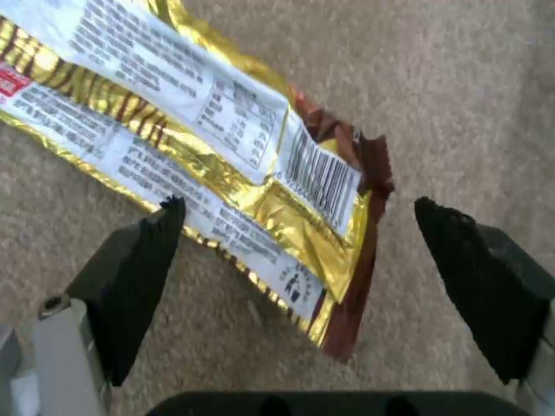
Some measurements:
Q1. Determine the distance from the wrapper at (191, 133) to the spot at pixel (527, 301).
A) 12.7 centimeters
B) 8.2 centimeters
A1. A

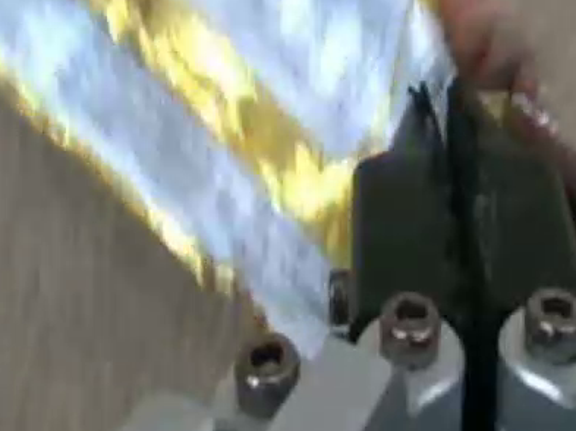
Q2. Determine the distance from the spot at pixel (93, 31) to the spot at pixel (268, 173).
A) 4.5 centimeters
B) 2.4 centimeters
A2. A

